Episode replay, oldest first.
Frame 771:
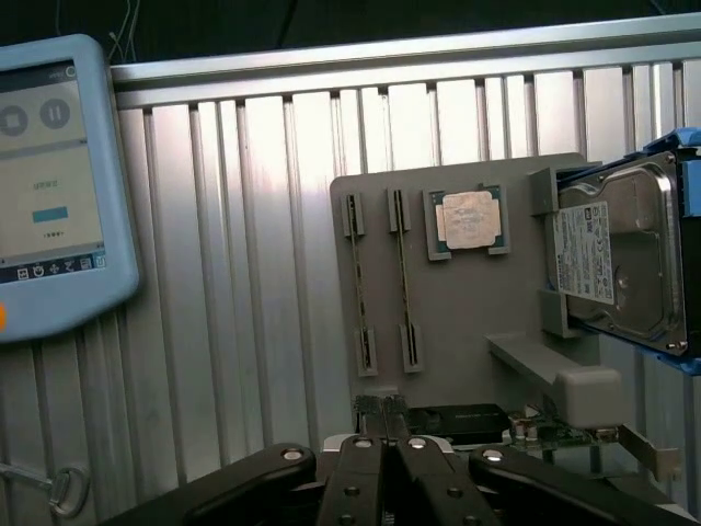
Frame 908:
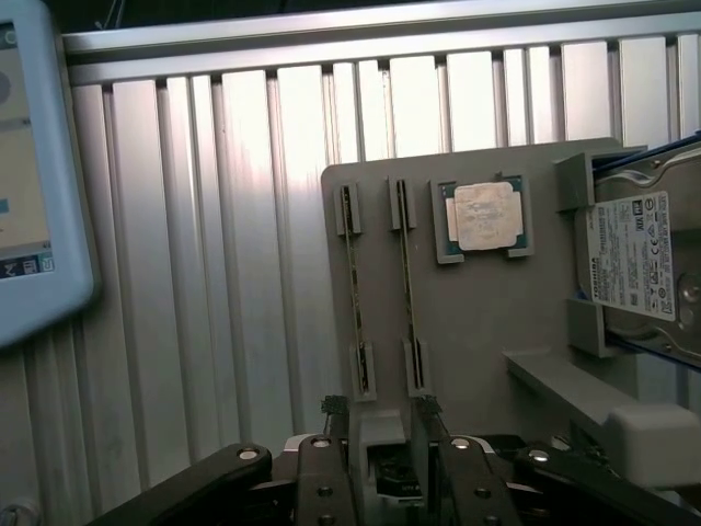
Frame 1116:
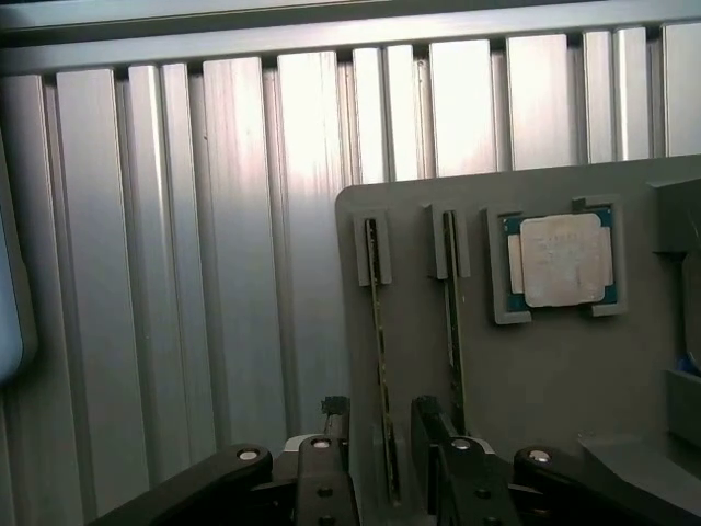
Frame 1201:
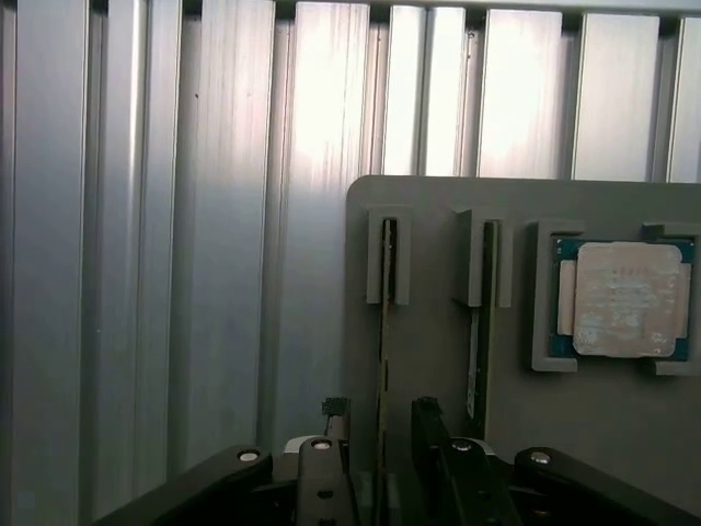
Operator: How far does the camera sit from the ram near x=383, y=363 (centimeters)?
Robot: 16.5 cm
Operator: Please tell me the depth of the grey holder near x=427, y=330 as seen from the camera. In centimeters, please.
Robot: 17.6 cm
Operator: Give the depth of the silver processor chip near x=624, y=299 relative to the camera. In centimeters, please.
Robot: 16.0 cm
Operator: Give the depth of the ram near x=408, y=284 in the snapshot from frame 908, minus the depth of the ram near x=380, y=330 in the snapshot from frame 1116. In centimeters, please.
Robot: 8.2 cm
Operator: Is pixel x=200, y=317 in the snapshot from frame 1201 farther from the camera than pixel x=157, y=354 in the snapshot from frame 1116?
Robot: No
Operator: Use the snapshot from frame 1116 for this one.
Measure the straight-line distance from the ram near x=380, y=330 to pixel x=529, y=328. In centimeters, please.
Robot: 7.7 cm
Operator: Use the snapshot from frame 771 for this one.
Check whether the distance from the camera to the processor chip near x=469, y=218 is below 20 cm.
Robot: No
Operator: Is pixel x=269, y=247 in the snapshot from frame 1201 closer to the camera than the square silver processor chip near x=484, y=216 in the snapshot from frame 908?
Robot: Yes
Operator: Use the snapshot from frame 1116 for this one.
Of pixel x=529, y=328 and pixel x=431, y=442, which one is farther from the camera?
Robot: Pixel x=529, y=328
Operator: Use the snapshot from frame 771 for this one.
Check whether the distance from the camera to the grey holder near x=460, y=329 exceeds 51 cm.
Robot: No
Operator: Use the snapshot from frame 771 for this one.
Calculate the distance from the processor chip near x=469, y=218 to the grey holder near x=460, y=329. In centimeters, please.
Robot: 9.0 cm
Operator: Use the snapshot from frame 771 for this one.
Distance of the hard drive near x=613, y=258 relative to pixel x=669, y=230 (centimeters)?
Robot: 4.6 cm
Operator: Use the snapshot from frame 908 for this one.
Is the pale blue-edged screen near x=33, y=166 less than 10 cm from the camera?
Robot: No
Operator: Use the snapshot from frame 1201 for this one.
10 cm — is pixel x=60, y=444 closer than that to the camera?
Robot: No
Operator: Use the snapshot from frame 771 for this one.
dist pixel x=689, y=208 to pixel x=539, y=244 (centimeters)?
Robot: 15.0 cm
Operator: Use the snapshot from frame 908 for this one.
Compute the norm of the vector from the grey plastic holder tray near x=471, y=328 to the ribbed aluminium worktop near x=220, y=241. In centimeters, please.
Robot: 18.7 cm
